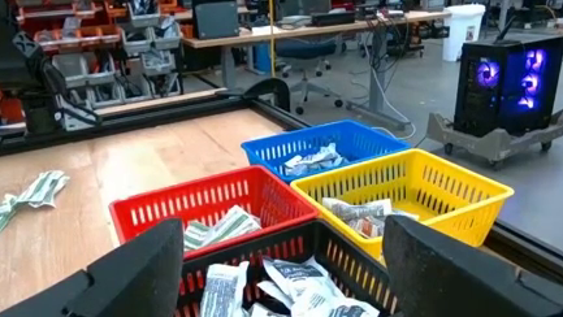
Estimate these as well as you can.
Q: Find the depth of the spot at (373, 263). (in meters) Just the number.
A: 0.28
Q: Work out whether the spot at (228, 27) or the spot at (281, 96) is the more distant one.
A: spot at (228, 27)
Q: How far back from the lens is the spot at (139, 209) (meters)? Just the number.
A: 0.37
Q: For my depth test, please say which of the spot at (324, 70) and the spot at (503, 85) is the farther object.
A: spot at (324, 70)
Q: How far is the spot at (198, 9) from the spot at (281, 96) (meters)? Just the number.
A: 1.67
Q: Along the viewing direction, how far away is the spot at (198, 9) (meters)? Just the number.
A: 2.29
